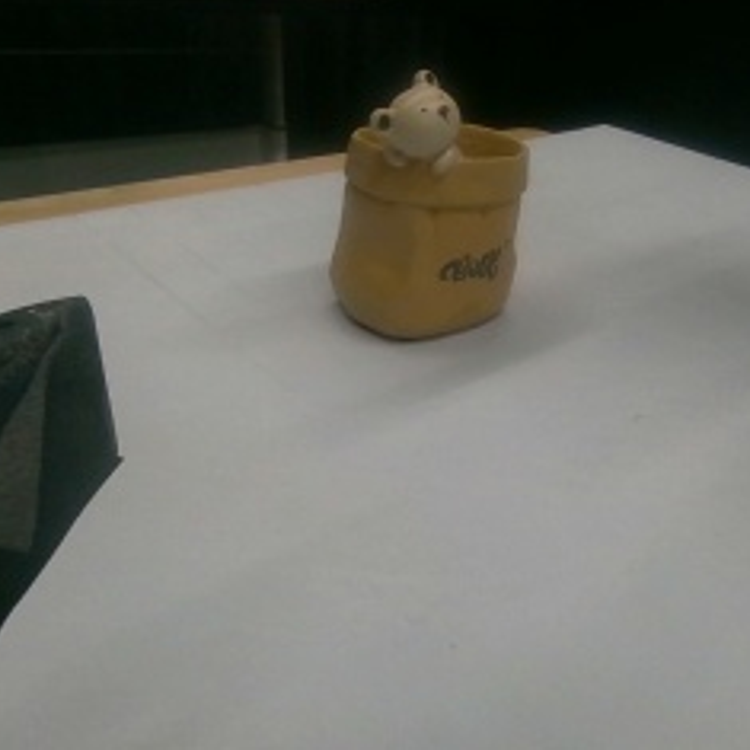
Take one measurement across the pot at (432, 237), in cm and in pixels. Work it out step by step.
Real size ≈ 9.9 cm
Edges: (347, 196), (518, 220)
Apparent size = √((518 - 347)² + (220 - 196)²) = 173 px
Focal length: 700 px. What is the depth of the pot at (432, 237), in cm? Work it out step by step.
Depth = focal length × real size / apparent size = 700 × 9.9 / 173 = 40.1 cm
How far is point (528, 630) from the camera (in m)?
0.234
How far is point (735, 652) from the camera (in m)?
0.232
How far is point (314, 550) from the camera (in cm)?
25.5
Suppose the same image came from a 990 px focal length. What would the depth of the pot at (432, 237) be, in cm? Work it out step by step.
Depth = focal length × real size / apparent size = 990 × 9.9 / 173 = 56.7 cm
